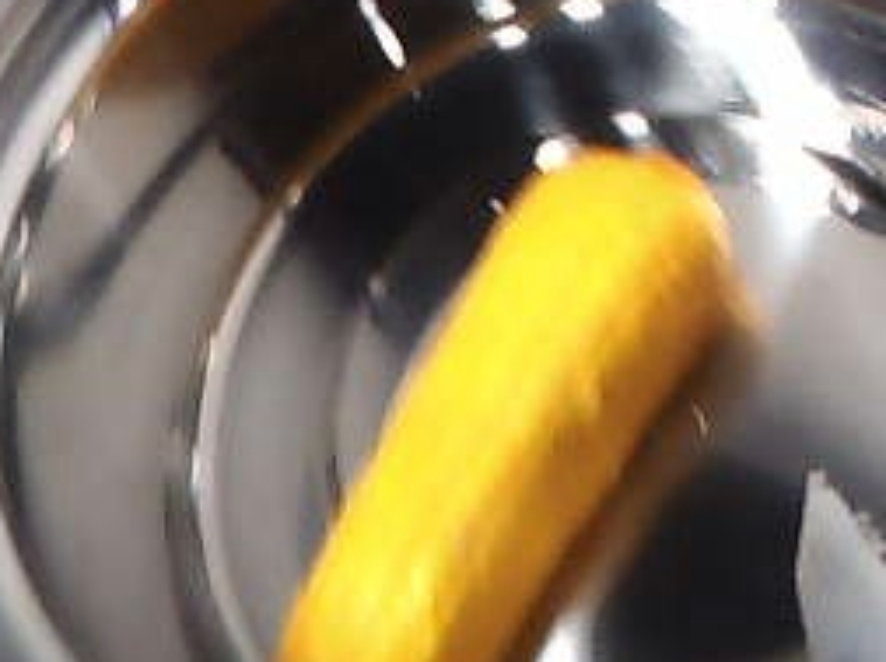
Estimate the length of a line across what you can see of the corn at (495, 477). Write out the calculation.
Physical size ≈ 4.5 cm
Endpoints: (390, 412), (588, 536)
Apparent size = sqrt((588 - 390)^2 + (536 - 412)^2) = 234 px
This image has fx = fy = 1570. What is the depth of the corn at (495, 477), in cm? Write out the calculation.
Depth = focal length * physical size / apparent size = 1570 * 4.5 / 234 = 30.2 cm
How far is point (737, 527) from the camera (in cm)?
30.1
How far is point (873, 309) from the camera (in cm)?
31.1
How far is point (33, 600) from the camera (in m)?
0.260
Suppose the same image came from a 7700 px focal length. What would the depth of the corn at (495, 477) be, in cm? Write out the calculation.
Depth = focal length * physical size / apparent size = 7700 * 4.5 / 234 = 148.1 cm
